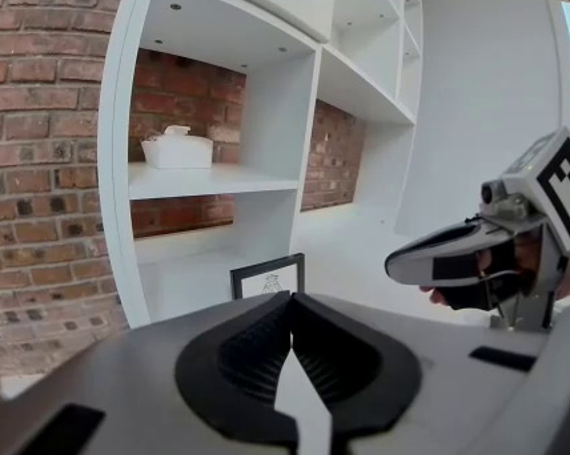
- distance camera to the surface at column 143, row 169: 262mm
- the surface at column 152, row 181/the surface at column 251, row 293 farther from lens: the surface at column 251, row 293
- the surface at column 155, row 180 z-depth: 217mm
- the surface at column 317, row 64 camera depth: 268mm
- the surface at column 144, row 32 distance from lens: 190mm
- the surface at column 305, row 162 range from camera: 335mm
